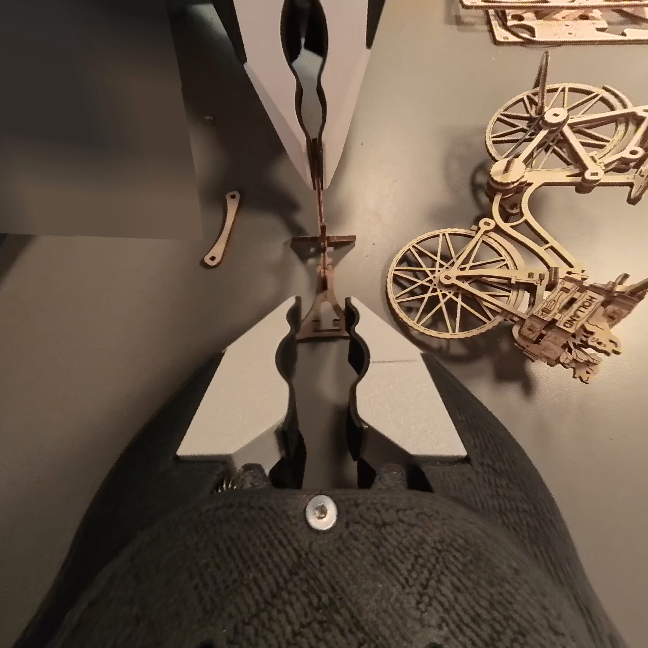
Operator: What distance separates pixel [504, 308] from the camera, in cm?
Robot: 14
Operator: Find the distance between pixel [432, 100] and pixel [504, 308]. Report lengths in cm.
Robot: 18
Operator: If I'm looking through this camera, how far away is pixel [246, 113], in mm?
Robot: 209
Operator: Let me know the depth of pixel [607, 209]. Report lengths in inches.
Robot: 7
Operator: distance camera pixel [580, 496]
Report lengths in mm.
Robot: 128
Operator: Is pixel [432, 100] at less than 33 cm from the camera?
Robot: Yes.
